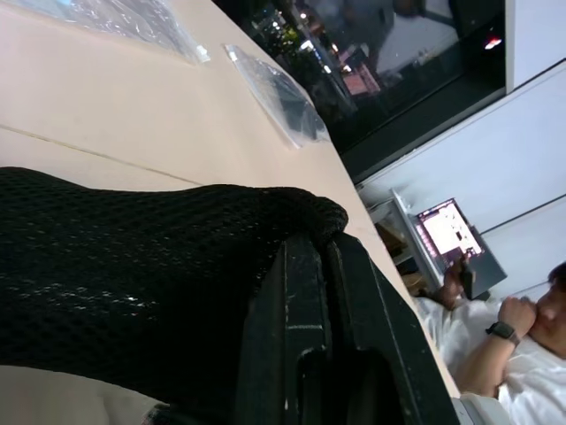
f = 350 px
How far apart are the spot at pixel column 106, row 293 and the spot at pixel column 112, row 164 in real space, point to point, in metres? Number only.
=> 0.134
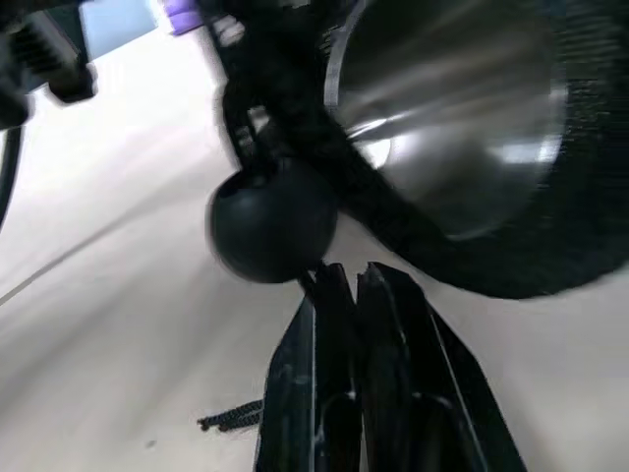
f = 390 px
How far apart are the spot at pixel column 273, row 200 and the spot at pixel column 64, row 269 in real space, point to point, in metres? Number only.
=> 0.182
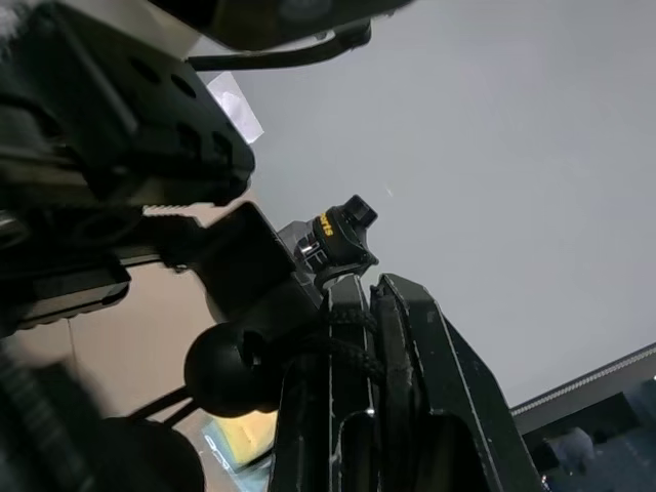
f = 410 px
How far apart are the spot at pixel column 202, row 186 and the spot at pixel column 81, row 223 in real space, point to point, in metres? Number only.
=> 0.029
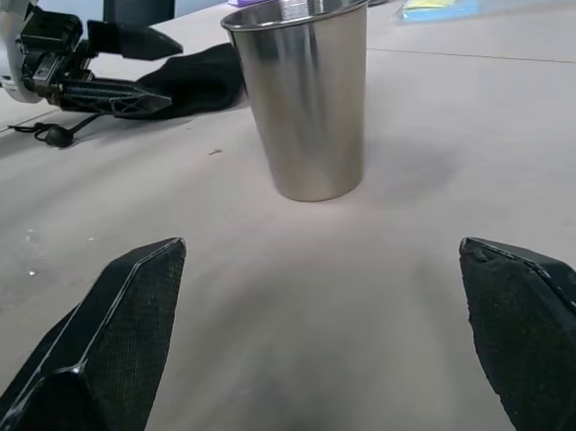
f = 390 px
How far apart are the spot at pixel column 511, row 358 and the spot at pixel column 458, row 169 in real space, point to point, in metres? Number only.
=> 0.120
